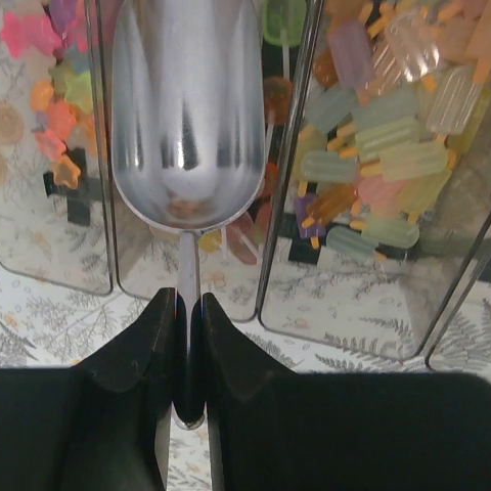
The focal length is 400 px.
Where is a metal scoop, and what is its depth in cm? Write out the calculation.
Position in the image: (188, 101)
Edges: (112, 156), (263, 156)
Size in the image = 263 - 112 = 151 px
Real size ~ 5.0 cm
Depth = focal length * real size / size in the image = 400 * 5.0 / 151 = 13.2 cm
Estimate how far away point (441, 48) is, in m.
0.163
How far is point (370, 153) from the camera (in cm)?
19.0
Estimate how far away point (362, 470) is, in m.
0.029
